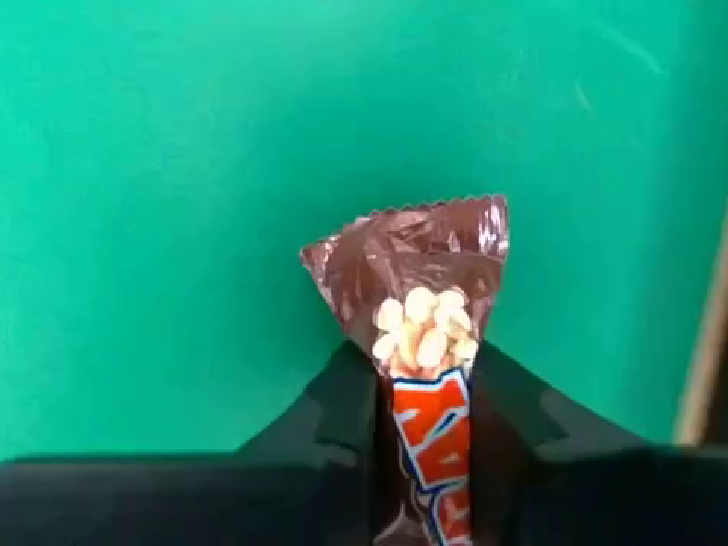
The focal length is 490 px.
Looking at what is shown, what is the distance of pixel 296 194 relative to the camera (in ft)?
0.32

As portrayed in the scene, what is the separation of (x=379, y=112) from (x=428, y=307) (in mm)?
40

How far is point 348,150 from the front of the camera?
9.5cm

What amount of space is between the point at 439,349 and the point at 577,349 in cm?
4.9

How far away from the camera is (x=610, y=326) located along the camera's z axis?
108 mm

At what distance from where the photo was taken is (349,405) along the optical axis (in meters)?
0.07

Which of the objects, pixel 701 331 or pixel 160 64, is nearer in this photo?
pixel 160 64

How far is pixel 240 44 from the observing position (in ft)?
0.29

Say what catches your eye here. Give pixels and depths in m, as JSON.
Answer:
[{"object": "brown candy bar", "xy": [419, 328], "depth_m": 0.077}]

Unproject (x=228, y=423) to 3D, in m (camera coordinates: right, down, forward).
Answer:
(-0.030, 0.033, 0.107)

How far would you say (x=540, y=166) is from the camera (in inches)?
3.85

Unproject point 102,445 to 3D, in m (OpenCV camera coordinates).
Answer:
(-0.058, 0.038, 0.106)

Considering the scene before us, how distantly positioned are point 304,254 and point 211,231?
0.069 ft

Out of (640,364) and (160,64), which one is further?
(640,364)

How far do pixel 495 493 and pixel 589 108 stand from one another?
0.07 m

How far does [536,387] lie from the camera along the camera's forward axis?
2.92 inches

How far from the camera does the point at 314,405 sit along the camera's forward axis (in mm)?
69
